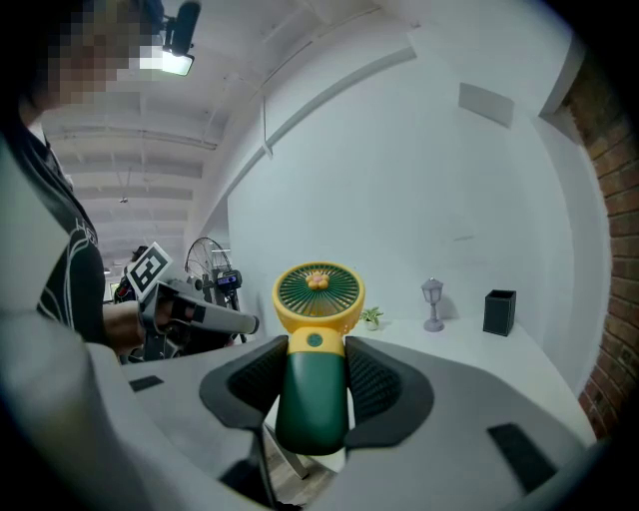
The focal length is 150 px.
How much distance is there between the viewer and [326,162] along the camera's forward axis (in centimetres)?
75.8

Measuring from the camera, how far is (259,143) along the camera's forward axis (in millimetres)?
1087

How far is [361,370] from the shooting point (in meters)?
0.076

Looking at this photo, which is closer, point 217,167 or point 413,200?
point 413,200

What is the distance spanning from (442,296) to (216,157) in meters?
3.216

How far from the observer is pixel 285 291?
0.389 ft

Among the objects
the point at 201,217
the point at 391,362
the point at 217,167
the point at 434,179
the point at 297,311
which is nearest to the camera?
the point at 391,362

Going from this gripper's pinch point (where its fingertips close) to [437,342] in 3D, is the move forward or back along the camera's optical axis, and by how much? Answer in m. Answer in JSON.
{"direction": "forward", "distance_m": 0.249}

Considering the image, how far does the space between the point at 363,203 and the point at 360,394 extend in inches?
27.66

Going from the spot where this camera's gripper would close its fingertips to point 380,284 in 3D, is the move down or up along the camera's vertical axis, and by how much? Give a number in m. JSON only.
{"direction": "down", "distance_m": 0.061}

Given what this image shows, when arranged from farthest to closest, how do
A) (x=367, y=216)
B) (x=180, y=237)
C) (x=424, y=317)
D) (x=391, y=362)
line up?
(x=180, y=237) → (x=367, y=216) → (x=424, y=317) → (x=391, y=362)

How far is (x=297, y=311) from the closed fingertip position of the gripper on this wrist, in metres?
0.017

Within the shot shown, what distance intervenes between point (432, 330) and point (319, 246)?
0.665 meters

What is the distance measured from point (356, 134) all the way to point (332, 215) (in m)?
0.450

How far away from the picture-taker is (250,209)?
1.332m

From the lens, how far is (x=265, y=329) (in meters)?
1.352

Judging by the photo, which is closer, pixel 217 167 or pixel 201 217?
pixel 217 167

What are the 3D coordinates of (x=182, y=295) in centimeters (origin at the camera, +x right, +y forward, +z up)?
(-16.3, 14.1, -4.4)

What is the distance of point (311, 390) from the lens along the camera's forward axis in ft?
0.234

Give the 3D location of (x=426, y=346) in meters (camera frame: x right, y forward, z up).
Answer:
(0.325, 0.359, -0.264)

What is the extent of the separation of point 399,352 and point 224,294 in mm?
1336

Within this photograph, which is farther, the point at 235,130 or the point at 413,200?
the point at 235,130

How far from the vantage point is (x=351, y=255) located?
28.40 inches

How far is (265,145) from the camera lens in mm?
1027

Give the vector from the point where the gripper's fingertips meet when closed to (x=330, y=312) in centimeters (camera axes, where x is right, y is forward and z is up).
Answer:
(1.6, 0.0, 1.4)

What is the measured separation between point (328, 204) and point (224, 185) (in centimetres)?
170.5

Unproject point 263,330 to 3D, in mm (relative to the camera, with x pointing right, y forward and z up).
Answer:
(-564, 1384, -721)
